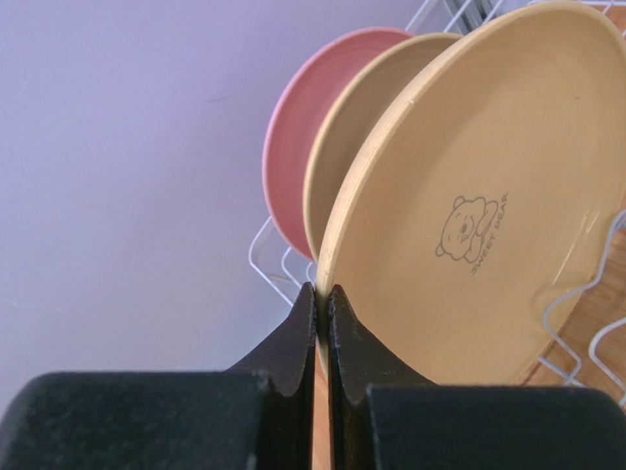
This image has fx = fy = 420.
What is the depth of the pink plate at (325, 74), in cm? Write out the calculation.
Actual span ≈ 15.1 cm
Edges: (275, 224), (362, 29)
Span in pixels = √((362 - 275)² + (224 - 29)²) = 214 px
Distance from the camera = focal length · actual span / span in pixels = 420 · 15.1 / 214 = 29.6 cm
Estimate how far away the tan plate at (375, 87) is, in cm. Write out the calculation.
Actual span ≈ 12.8 cm
Edges: (303, 215), (419, 35)
Span in pixels = √((419 - 303)² + (215 - 35)²) = 214 px
Distance from the camera = focal length · actual span / span in pixels = 420 · 12.8 / 214 = 25.1 cm
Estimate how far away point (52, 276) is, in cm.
37.9
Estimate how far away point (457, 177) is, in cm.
16.4
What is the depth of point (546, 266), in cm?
22.0
